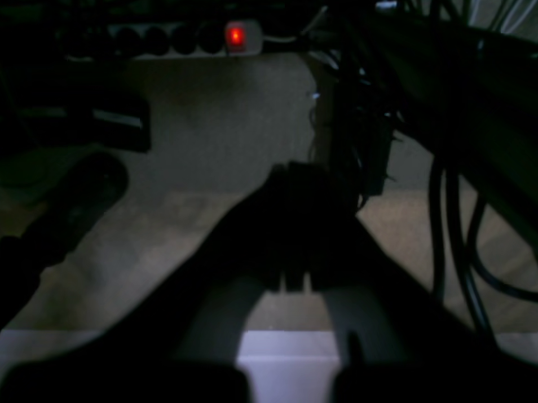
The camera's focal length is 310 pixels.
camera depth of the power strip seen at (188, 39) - 46.8 cm
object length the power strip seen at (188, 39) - 23.4 cm
